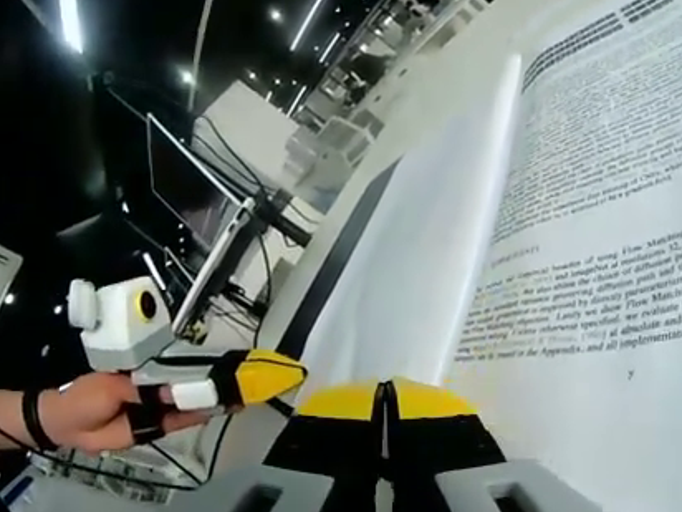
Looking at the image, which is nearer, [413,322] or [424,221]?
[413,322]

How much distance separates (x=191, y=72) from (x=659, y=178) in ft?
14.761

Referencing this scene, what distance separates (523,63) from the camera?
0.217m

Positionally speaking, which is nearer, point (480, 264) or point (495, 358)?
point (495, 358)

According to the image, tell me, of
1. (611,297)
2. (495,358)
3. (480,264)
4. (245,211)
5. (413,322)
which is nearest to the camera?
(611,297)

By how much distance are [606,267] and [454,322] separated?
64 mm

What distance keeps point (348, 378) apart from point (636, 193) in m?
0.157

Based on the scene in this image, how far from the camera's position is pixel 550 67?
0.172 meters

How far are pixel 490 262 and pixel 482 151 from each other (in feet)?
0.334

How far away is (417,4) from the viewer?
4263mm

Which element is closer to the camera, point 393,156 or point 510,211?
point 510,211

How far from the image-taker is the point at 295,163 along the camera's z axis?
4195 millimetres

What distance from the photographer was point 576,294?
82mm

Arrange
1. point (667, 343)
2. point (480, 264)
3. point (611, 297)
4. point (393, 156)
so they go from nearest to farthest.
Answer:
point (667, 343) → point (611, 297) → point (480, 264) → point (393, 156)

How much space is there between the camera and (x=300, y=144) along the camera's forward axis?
12.665ft

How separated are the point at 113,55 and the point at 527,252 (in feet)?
12.040

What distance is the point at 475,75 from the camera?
14.29 inches

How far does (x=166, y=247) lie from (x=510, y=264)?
63.41 inches

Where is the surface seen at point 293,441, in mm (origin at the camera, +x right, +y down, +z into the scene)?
(-12, 44, 74)

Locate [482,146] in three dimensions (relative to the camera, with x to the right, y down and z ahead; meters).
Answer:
(0.091, -0.070, 0.205)

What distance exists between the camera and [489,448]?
68mm

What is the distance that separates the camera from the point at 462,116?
295 millimetres

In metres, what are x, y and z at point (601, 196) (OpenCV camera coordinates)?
(0.085, -0.018, 0.090)
